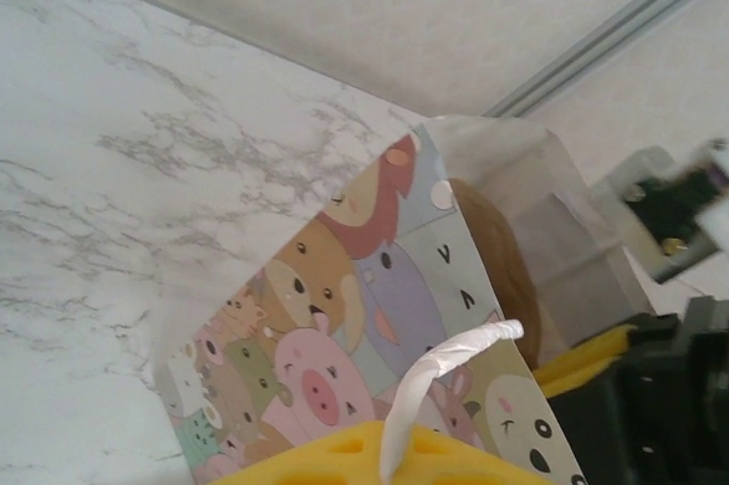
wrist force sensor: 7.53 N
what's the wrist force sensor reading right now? the wrist force sensor reads 7.53 N.
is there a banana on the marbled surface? no, there isn't one
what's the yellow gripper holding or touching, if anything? it looks like it's touching a white, twisted strip.
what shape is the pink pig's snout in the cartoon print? a rounded oval
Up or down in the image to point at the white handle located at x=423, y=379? up
